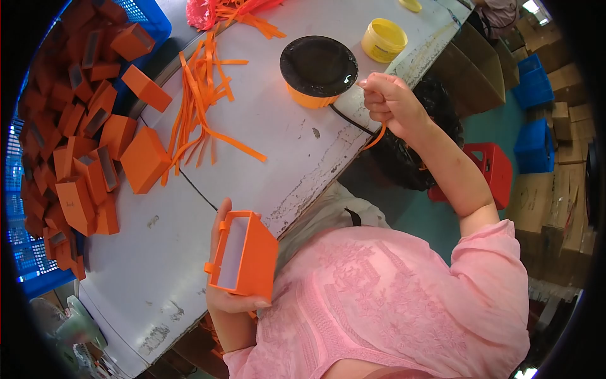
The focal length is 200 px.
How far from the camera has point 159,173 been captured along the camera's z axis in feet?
0.921

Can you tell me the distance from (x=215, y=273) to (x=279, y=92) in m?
0.297

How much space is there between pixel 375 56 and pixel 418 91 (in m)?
0.589

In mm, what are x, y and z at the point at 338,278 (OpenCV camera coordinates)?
(45, 123, 231)

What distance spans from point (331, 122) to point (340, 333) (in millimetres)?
313

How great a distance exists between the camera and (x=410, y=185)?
67.7cm

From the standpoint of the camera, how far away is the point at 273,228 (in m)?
0.311

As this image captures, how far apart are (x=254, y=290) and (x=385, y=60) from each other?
1.456 ft

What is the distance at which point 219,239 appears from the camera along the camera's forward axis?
19.9 centimetres

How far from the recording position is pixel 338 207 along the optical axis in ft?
1.449

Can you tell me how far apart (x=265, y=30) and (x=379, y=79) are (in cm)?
27.7

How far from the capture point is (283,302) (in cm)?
24.2

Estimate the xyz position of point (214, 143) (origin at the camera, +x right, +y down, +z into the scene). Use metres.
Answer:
(-0.154, -0.069, 0.304)

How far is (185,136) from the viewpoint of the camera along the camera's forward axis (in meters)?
0.296

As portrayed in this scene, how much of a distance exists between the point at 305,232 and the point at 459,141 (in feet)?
2.641

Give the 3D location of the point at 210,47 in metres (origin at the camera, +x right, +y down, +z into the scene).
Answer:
(-0.197, -0.288, 0.299)

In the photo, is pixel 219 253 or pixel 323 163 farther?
pixel 323 163

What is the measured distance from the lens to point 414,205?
109.8 cm

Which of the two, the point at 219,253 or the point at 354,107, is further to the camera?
the point at 354,107

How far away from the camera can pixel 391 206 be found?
3.662ft
